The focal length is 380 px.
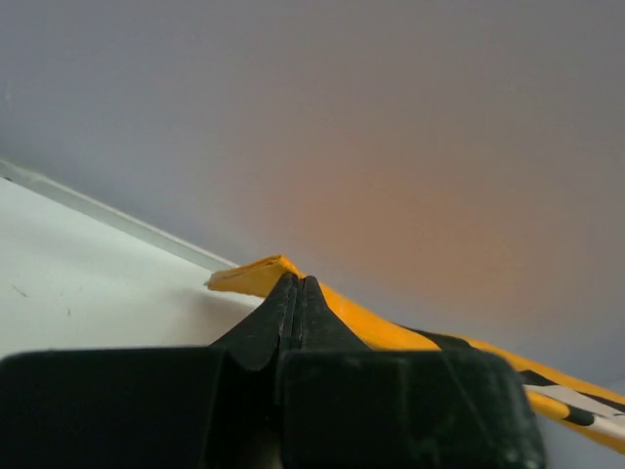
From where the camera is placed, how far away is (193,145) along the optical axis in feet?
1.528

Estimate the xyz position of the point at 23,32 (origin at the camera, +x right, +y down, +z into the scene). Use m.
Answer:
(-0.297, -0.211, 0.387)

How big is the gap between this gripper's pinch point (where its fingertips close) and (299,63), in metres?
0.300

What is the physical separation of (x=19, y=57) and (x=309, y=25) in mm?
316

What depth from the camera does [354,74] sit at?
382mm

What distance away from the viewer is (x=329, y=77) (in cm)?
38.7

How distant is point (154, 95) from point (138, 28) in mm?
69

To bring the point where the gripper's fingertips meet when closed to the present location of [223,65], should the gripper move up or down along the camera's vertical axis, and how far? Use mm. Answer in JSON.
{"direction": "up", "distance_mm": 195}

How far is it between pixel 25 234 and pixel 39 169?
0.108m

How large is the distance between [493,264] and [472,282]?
0.050m

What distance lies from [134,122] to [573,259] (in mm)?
612

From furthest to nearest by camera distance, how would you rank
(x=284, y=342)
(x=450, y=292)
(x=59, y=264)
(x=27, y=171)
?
1. (x=450, y=292)
2. (x=27, y=171)
3. (x=59, y=264)
4. (x=284, y=342)

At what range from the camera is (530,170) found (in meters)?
0.441

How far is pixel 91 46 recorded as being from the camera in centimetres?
38.9

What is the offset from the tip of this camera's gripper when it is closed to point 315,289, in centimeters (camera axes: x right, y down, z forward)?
(0.6, 0.0, -2.4)

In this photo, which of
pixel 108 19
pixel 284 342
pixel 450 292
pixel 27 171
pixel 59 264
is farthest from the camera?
pixel 450 292

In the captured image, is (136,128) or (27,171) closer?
(136,128)

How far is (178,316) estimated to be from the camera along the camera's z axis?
1.684 feet

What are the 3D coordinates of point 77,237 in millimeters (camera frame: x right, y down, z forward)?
(-310, -3, 495)

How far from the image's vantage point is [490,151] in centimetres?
42.9

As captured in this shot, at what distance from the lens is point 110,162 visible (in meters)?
0.498

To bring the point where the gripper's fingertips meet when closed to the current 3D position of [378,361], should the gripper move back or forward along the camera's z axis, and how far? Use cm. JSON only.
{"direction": "back", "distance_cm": 11.6}

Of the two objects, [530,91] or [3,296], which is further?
[3,296]

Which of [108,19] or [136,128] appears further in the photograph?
[136,128]

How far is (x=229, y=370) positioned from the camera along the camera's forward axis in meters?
0.042

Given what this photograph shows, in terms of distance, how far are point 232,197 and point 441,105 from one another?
287 millimetres

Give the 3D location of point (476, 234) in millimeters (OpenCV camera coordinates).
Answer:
(221, -7, 524)
